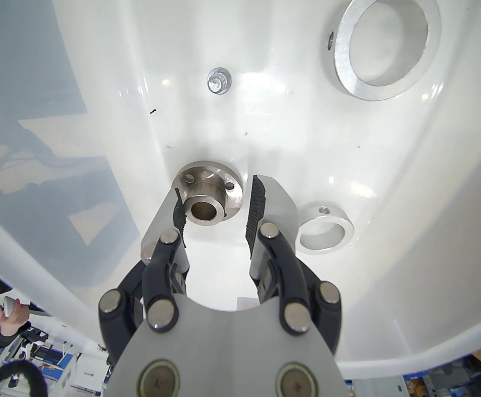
Input: What distance is the bolt seen at (x=218, y=80) from the camera at?
Output: Roughly 96 millimetres from the viewpoint.
Input: Teleop here, how wide is the bolt seen at (x=218, y=80) so I can set the jaws?
Output: About 13 millimetres.
Input: What is the depth value of the white tray seen at (x=376, y=157)?
Output: Looks like 117 millimetres.
